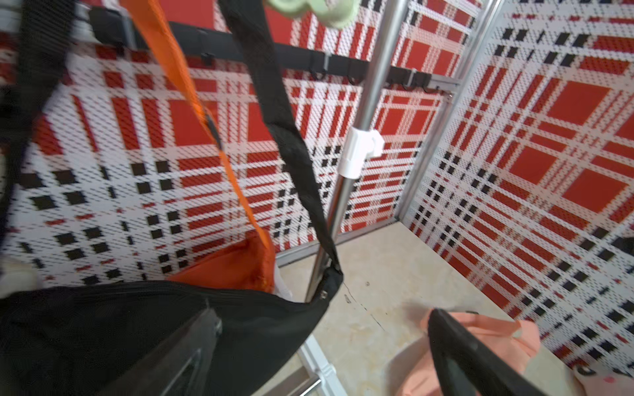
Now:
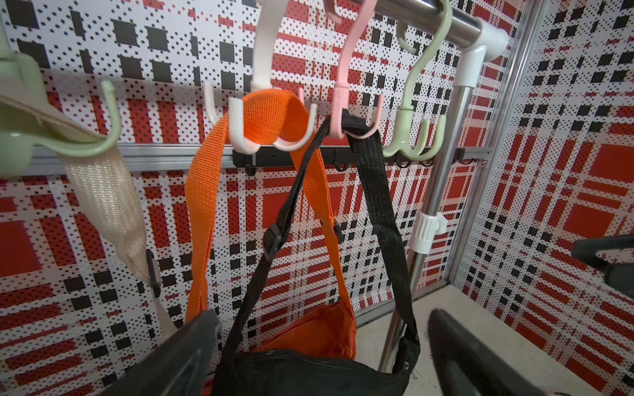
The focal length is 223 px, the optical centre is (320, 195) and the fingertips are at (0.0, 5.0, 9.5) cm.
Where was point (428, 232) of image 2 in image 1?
[356, 150]
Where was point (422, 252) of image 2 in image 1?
[350, 176]
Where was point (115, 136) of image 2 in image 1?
out of view
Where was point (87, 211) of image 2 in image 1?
out of view
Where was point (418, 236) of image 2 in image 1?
[346, 157]
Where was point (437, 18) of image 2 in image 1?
out of view
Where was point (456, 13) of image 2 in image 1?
out of view
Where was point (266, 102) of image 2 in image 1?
out of view
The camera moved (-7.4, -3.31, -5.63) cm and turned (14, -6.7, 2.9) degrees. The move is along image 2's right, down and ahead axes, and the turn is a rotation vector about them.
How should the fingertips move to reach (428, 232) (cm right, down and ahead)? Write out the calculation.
In image 1: (356, 150)
Lens distortion: small
Corrected for the turn = (356, 150) rotated by (-14, 6.7, -2.9) degrees = (382, 202)
Parallax in x = 382 - 428 = -46 px
Pixels from centre = 382 - 320 = 62 px
Depth = (focal length × move right - pixels from centre × move ahead) / parallax = (223 × (-7.4) - 62 × (-5.63)) / (-46) = (-1650.2 - (-349.06)) / (-46) = -1301.14 / (-46) = 28.3 cm
Right of the camera ≈ 13.7 cm
Down from the camera ≈ 4.3 cm
From the fingertips = (right, down, depth) - fingertips = (13.7, 4.3, 28.3) - (0.0, 5.0, 9.5) = (13.7, -0.7, 18.8) cm
Between the fingers? no
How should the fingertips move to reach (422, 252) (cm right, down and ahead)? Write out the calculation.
In image 1: (350, 176)
Lens distortion: small
Corrected for the turn = (350, 176) rotated by (-14, 6.7, -2.9) degrees = (378, 229)
Parallax in x = 378 - 422 = -44 px
Pixels from centre = 378 - 320 = 58 px
Depth = (focal length × move right - pixels from centre × move ahead) / parallax = (223 × (-7.4) - 58 × (-5.63)) / (-44) = (-1650.2 - (-326.54)) / (-44) = -1323.66 / (-44) = 30.1 cm
Right of the camera ≈ 13.8 cm
Down from the camera ≈ 7.1 cm
From the fingertips = (right, down, depth) - fingertips = (13.8, 7.1, 30.1) - (0.0, 5.0, 9.5) = (13.8, 2.1, 20.6) cm
Between the fingers? no
